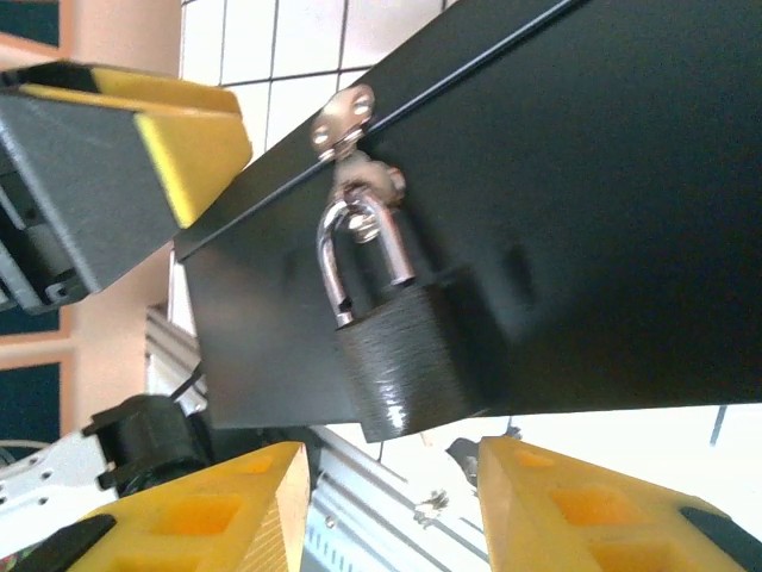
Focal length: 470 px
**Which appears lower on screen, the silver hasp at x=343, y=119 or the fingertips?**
the fingertips

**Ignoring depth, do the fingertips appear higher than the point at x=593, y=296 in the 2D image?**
no

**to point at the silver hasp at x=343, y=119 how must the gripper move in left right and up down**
1.1 cm to the left, 5.8 cm up

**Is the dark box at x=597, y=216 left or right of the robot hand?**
right

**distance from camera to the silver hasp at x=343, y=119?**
about 11.5 cm

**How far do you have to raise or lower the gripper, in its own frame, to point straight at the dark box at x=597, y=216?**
4.8 cm up

